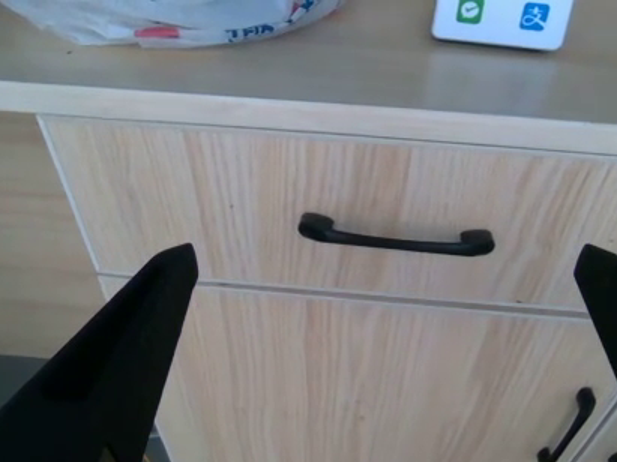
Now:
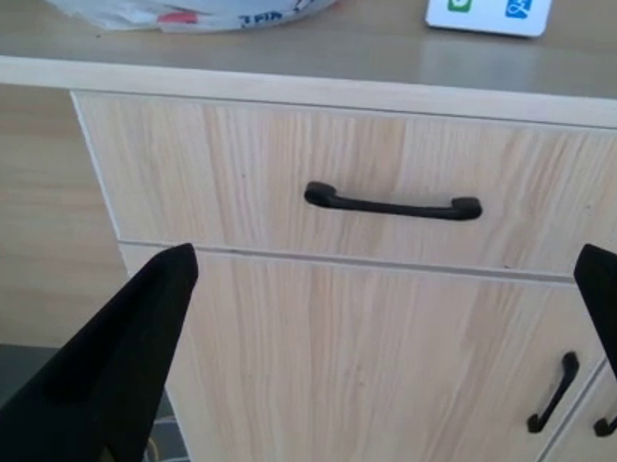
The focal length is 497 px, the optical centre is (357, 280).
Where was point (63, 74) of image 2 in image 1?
[29, 97]
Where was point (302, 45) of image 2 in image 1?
[295, 62]
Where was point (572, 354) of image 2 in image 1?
[588, 390]
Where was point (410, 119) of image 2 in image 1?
[416, 147]
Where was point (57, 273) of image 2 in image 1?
[48, 284]
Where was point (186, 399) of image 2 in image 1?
[176, 429]
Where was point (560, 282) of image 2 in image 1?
[576, 317]
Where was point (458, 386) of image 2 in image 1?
[465, 420]
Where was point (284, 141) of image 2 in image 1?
[275, 170]
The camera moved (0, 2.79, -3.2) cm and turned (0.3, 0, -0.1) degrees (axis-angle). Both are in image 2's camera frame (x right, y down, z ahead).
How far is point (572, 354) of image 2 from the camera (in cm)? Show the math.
Same point in image 1: (588, 390)
Lens distortion: small
Corrected for the turn = (588, 390) rotated by (-0.3, 0, 0.1) degrees = (588, 393)
Parallax in y = 393 - 354 = 39 px
Pixels from centre = 393 - 280 = 113 px
Depth = (focal length * move down - pixels from centre * move ahead) / parallax = (497 * 2.79 - 113 * (-3.2)) / 39 = (1386.63 - (-361.6)) / 39 = 1748.23 / 39 = 44.8 cm
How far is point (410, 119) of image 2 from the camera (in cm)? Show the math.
Same point in image 1: (416, 147)
Lens distortion: small
Corrected for the turn = (416, 147) rotated by (-0.3, 0, 0.1) degrees = (416, 150)
Parallax in y = 150 - 119 = 31 px
Pixels from centre = 150 - 280 = -130 px
Depth = (focal length * move down - pixels from centre * move ahead) / parallax = (497 * 2.79 - (-130) * (-3.2)) / 31 = (1386.63 - 416) / 31 = 970.63 / 31 = 31.3 cm
